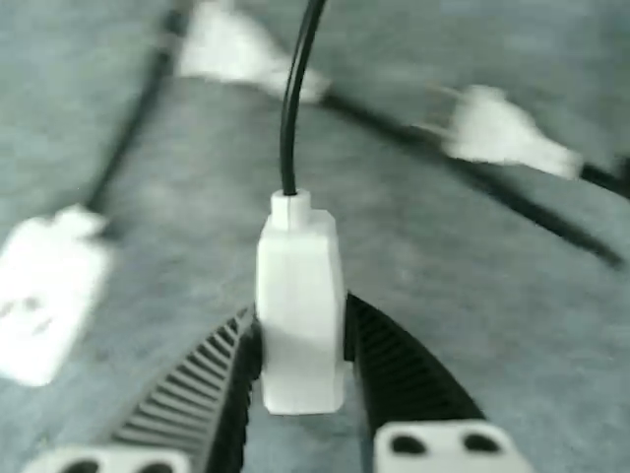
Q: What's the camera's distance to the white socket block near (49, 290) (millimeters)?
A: 137 mm
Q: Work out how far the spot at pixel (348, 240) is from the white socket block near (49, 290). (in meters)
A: 0.097 m
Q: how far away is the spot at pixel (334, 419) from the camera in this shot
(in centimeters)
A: 17.3 cm
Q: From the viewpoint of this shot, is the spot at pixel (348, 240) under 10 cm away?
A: no
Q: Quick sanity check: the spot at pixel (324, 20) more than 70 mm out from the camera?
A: yes
